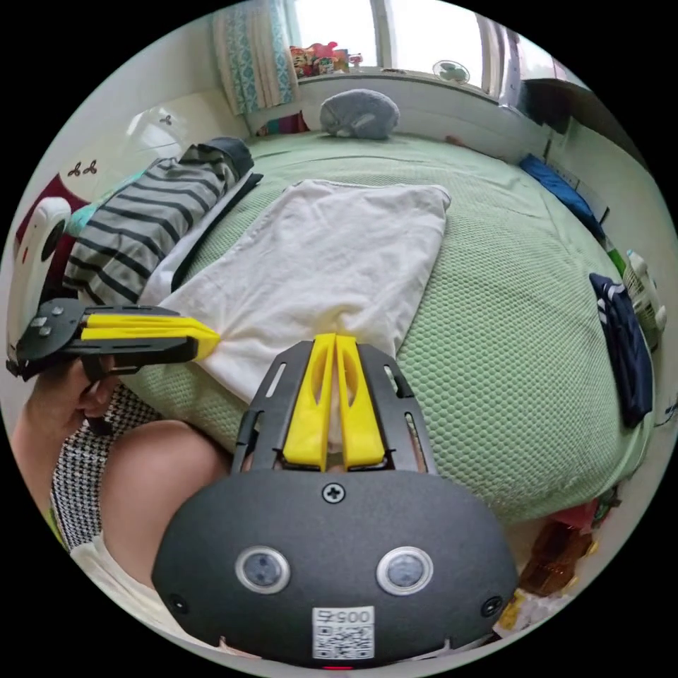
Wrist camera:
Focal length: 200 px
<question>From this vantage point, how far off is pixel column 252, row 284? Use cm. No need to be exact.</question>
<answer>22 cm.</answer>
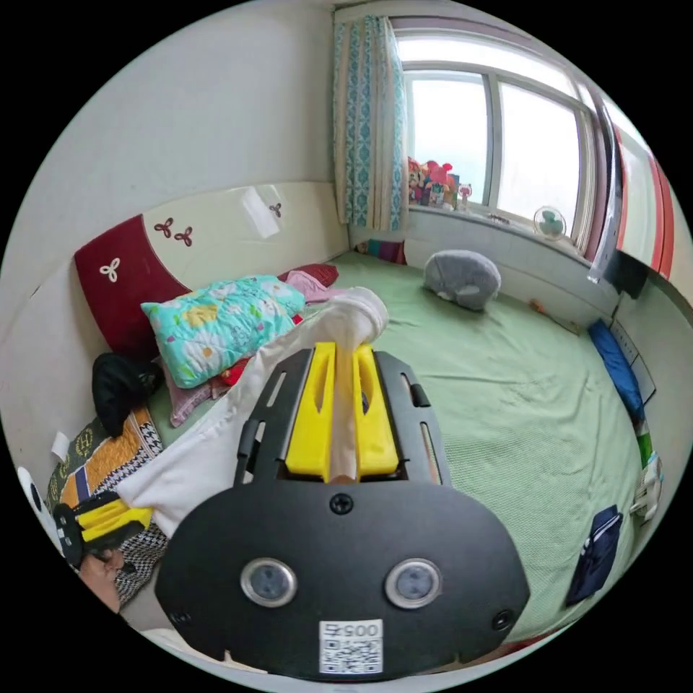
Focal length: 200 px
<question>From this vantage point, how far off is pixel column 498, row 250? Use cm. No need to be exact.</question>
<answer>108 cm.</answer>
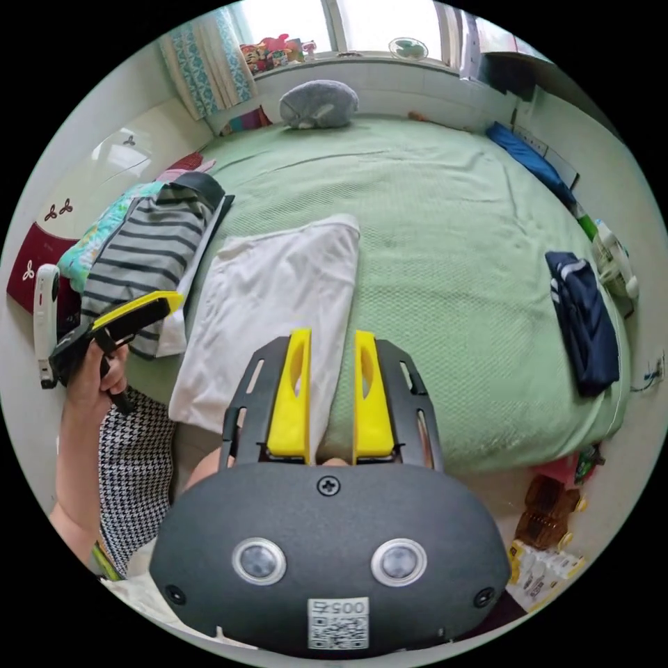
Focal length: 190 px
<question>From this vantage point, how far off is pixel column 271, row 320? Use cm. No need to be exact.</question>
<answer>30 cm.</answer>
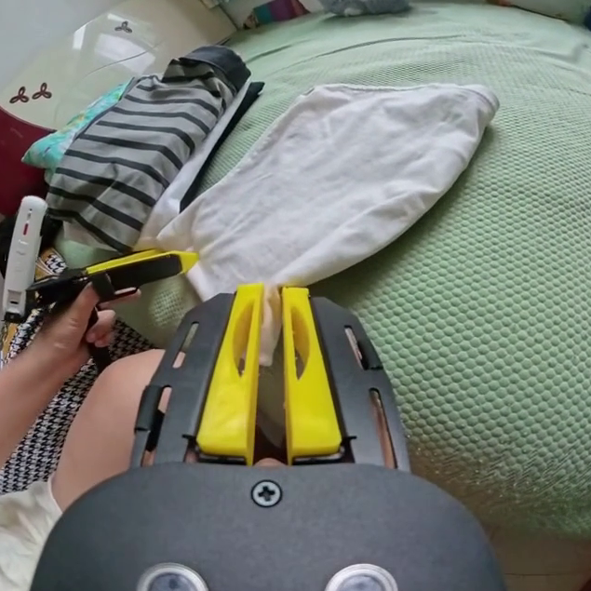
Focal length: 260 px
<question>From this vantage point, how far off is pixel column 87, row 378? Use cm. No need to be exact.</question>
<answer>68 cm.</answer>
